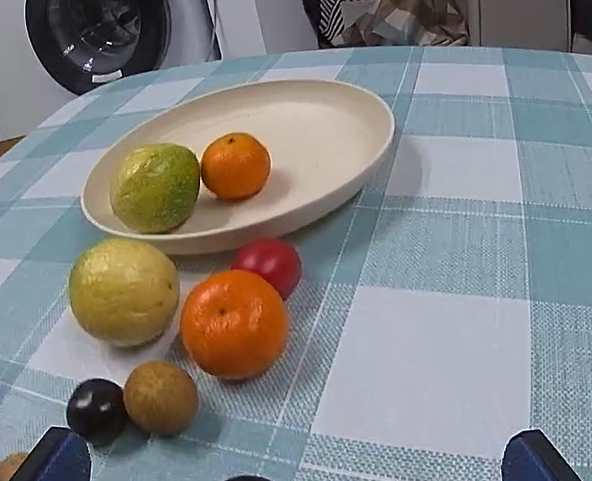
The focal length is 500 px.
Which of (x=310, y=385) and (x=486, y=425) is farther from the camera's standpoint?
(x=310, y=385)

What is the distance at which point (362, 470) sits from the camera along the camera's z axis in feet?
0.499

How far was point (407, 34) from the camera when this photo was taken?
55.10 inches

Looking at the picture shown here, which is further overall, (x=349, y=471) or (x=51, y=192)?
(x=51, y=192)

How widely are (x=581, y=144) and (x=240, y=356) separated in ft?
0.850

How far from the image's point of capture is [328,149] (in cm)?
31.7

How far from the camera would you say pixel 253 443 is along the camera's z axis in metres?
0.169

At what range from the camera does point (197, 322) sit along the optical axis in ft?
0.583

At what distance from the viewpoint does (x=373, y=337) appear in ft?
0.646

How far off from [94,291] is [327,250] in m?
0.113

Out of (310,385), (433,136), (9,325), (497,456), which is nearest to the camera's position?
(497,456)

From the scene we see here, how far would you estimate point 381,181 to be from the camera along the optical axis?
0.286m

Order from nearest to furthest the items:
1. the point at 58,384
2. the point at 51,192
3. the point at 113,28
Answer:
the point at 58,384, the point at 51,192, the point at 113,28

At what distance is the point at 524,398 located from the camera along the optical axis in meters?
0.160

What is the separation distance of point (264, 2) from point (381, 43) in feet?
1.375

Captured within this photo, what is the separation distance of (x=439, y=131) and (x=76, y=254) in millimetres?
249

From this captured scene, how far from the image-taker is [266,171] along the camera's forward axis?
0.282 metres

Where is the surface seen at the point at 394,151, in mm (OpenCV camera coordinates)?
(63, -57, 312)

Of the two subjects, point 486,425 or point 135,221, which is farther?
point 135,221

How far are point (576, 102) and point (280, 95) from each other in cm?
23.0

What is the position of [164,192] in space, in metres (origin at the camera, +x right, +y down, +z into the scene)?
(-0.067, -0.026, 0.251)

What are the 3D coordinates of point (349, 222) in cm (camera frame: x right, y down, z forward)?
(2.8, -1.0, 26.1)

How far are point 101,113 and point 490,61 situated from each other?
0.398 meters
